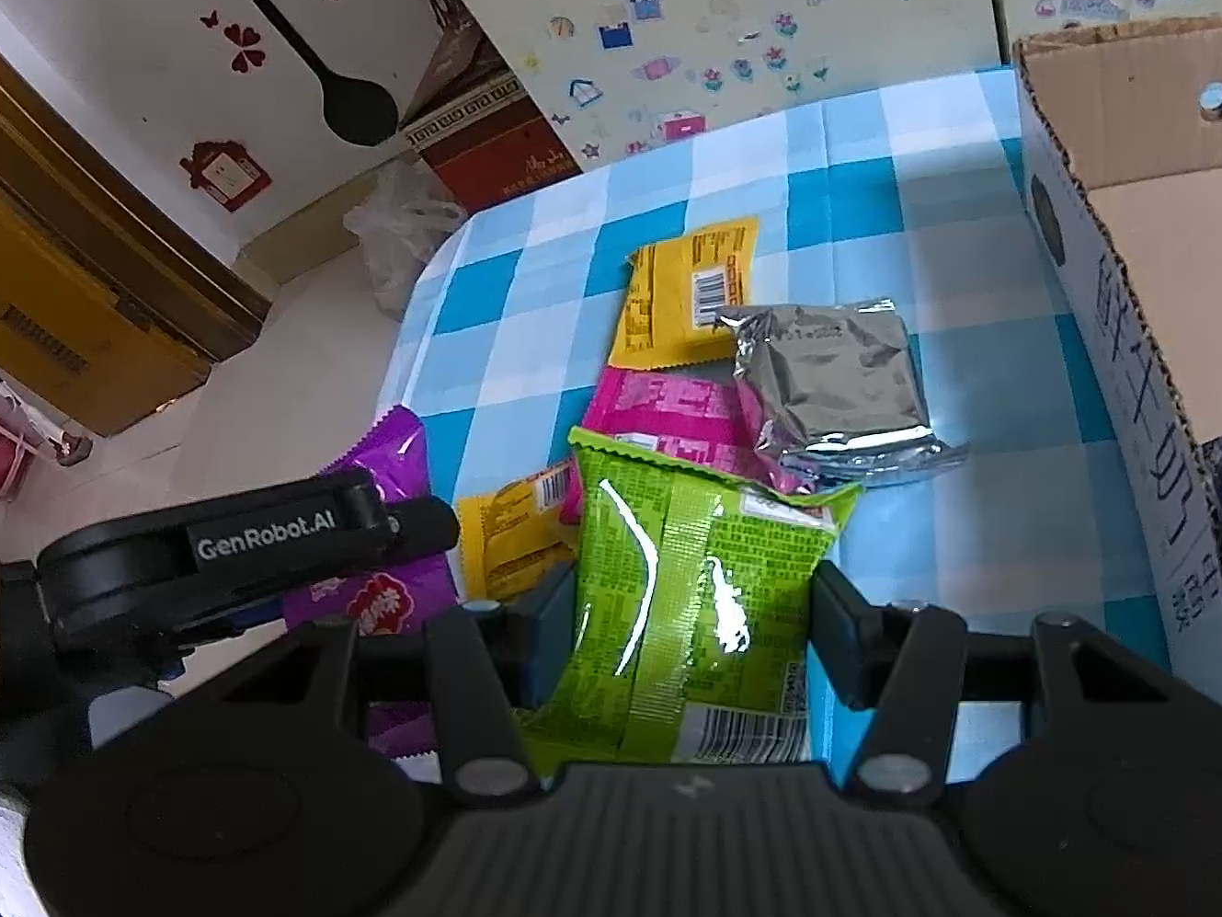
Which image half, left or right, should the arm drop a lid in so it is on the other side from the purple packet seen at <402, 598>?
right

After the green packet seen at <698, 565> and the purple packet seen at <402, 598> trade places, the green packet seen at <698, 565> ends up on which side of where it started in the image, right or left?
left

